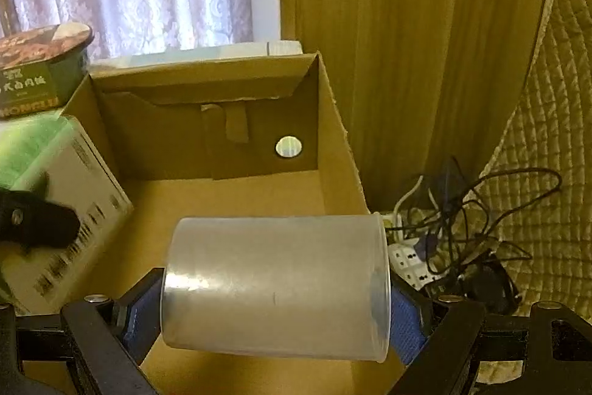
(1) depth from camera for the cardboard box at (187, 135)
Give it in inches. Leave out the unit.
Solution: 17.0
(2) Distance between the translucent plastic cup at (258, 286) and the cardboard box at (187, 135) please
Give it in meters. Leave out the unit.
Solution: 0.325
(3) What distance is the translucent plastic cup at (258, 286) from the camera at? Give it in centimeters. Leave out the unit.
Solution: 12.3
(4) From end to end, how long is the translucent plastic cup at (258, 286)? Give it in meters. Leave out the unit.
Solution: 0.063
